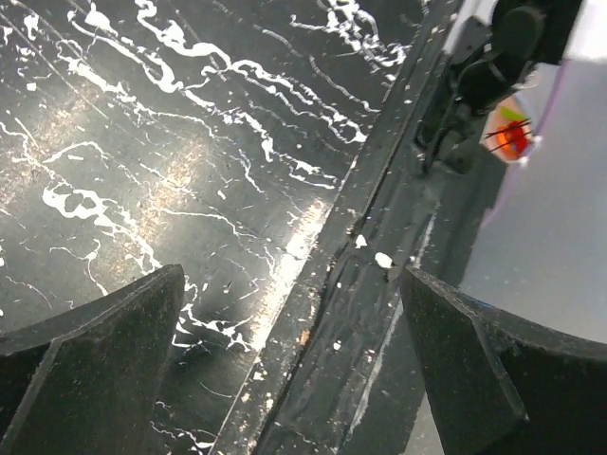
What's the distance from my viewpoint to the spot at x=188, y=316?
Approximately 288 mm.
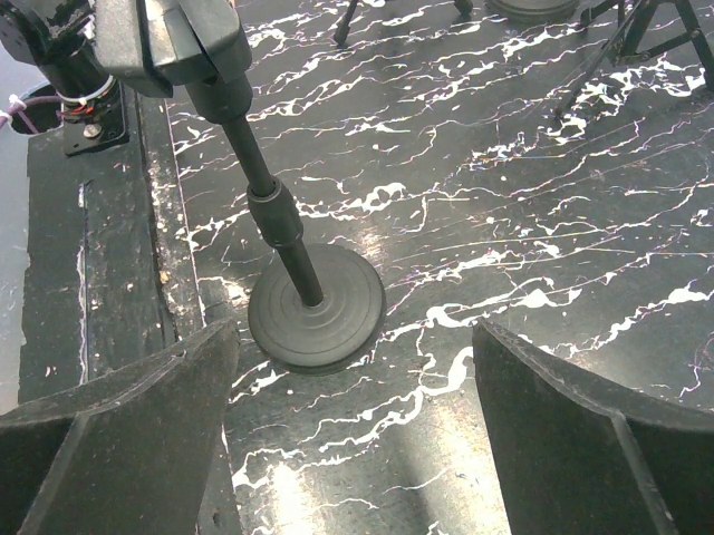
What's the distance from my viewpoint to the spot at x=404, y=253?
Approximately 370 mm.
